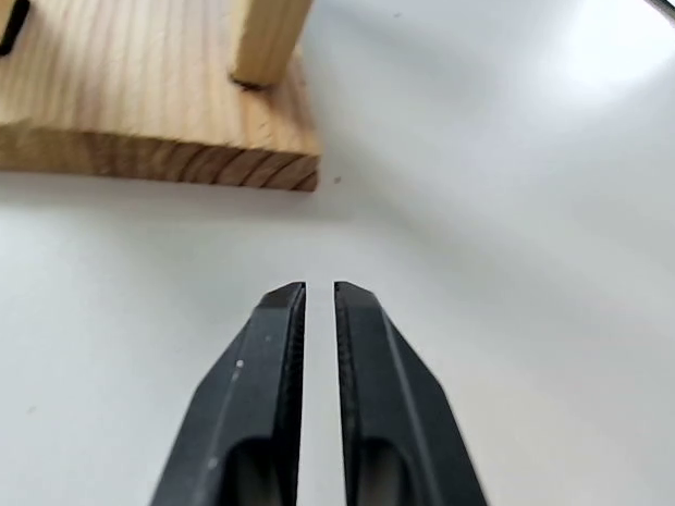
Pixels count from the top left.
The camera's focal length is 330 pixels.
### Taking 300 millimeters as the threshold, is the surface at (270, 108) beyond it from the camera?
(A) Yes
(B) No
B

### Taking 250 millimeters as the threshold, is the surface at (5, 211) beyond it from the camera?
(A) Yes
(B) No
B

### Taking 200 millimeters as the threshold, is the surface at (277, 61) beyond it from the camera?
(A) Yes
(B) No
B

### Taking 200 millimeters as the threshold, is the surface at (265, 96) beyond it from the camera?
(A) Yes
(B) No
B

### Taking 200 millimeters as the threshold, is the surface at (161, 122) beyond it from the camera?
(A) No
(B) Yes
A

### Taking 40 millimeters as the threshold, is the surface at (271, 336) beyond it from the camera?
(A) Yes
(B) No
A

